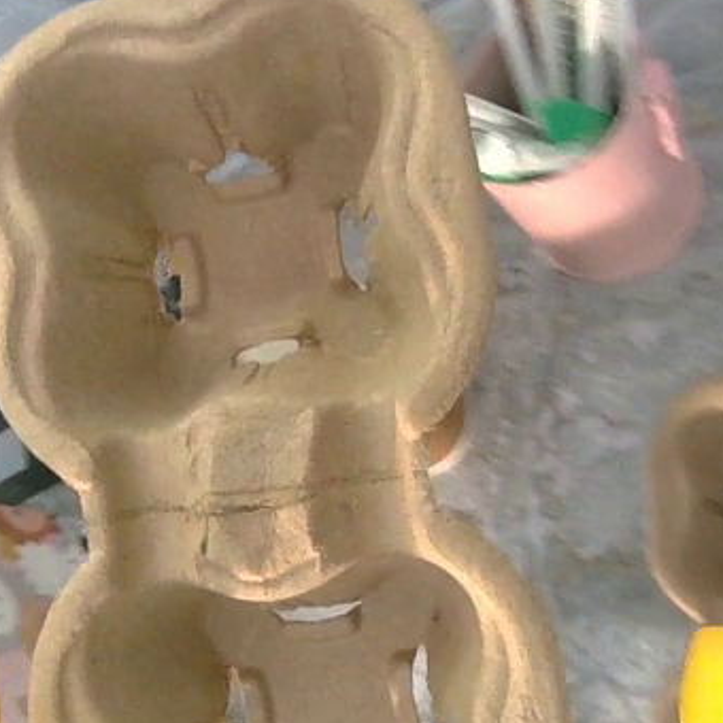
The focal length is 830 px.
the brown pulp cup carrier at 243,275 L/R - Left
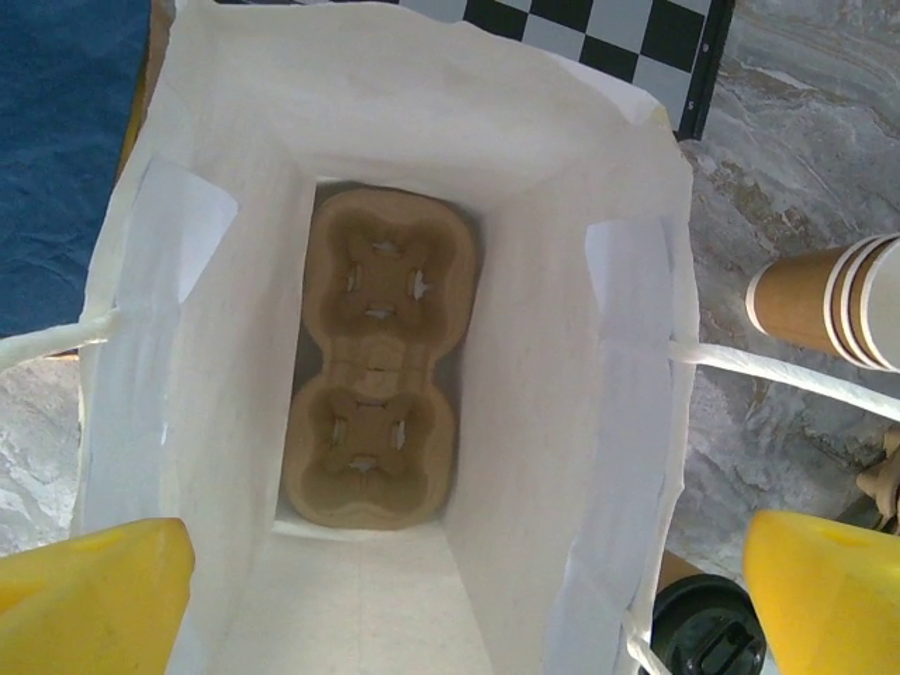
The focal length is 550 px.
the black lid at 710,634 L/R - Right
